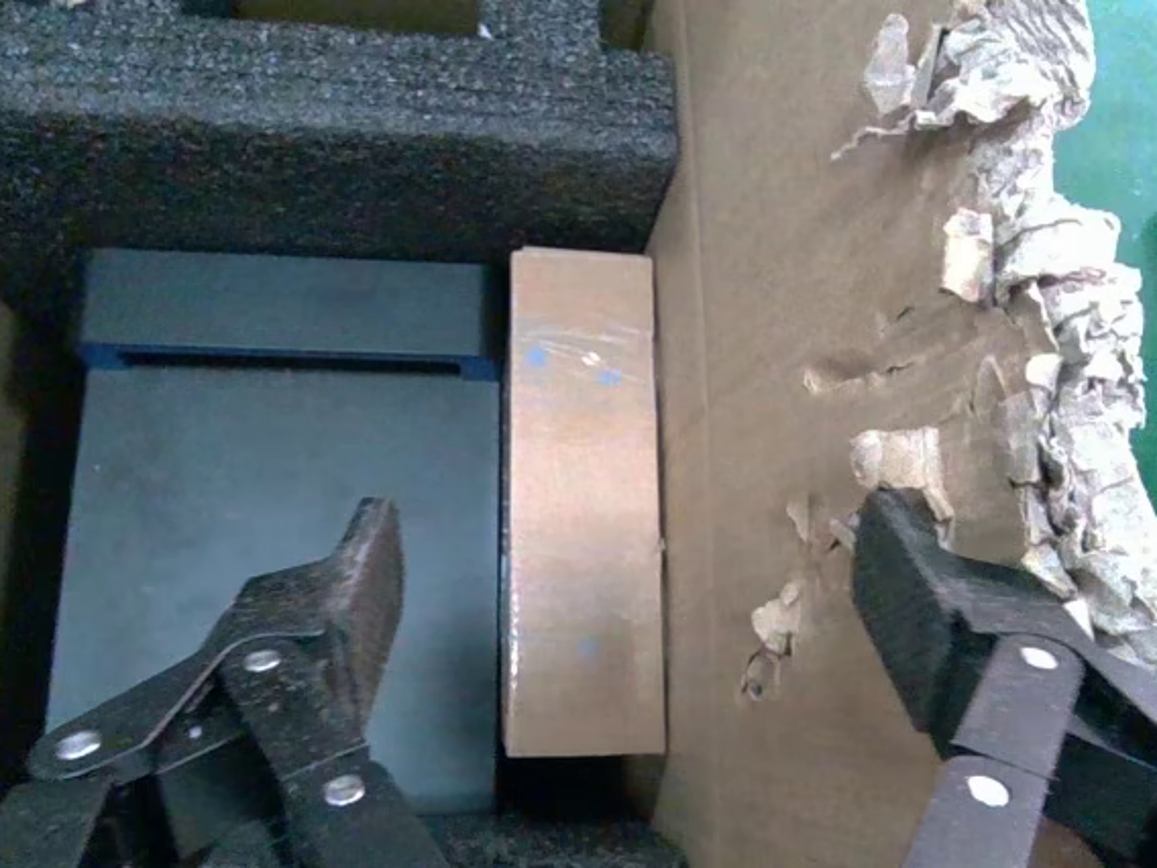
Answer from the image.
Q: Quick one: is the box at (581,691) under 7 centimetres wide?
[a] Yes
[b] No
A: [a] Yes
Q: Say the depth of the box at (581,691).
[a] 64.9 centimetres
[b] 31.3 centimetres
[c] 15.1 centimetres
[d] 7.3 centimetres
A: [b] 31.3 centimetres
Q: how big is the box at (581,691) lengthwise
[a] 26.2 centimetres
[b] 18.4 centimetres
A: [b] 18.4 centimetres
